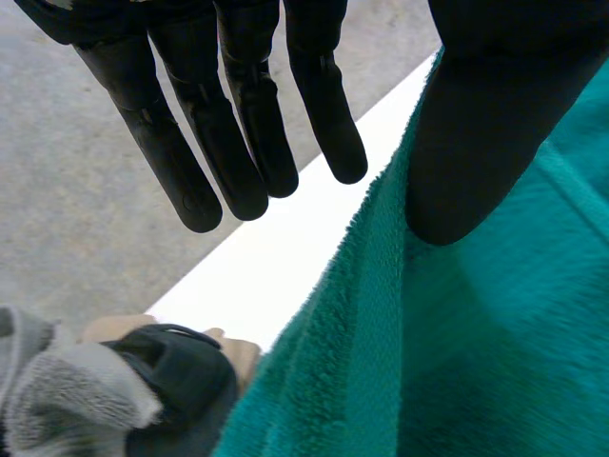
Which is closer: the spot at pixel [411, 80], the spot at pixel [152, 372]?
the spot at pixel [152, 372]
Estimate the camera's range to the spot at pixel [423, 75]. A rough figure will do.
~28 in
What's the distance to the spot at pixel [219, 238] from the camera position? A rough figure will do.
~27 in
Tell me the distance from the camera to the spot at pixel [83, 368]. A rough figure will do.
~8 in
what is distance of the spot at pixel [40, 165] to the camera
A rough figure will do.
~22 in
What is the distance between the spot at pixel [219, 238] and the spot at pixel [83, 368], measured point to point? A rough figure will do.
~19 in
